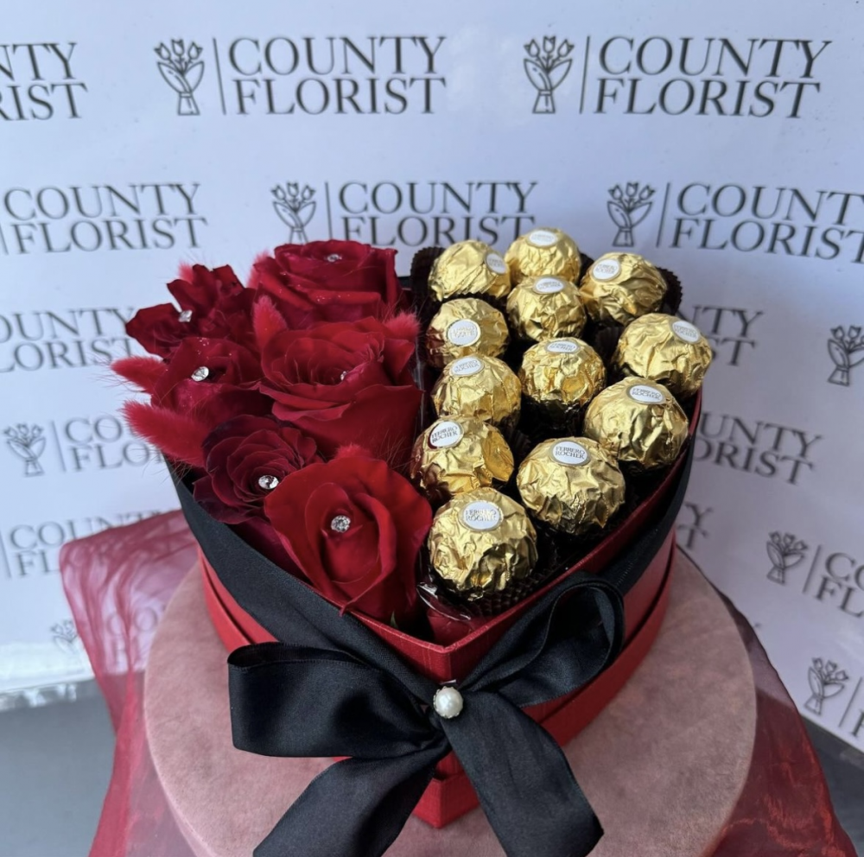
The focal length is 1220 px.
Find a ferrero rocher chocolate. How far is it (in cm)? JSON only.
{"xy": [482, 543], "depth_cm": 35.3}
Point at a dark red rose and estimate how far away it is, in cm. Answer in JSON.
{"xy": [354, 534], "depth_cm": 35.4}
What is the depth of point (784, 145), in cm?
47.8
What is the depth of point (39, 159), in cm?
49.4
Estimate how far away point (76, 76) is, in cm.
47.4
